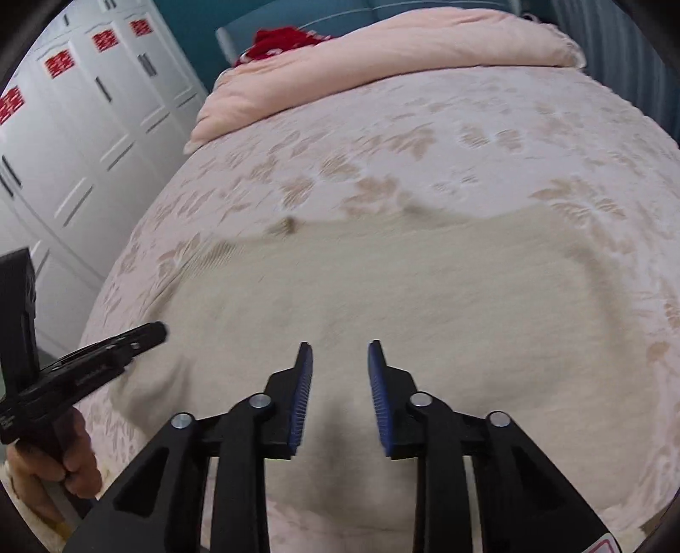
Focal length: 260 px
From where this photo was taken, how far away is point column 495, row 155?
roughly 29.4 centimetres
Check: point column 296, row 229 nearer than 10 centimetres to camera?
no
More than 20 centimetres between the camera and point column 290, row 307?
yes
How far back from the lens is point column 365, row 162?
roughly 36.6 centimetres
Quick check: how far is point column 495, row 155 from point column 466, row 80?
roughly 48.5 centimetres
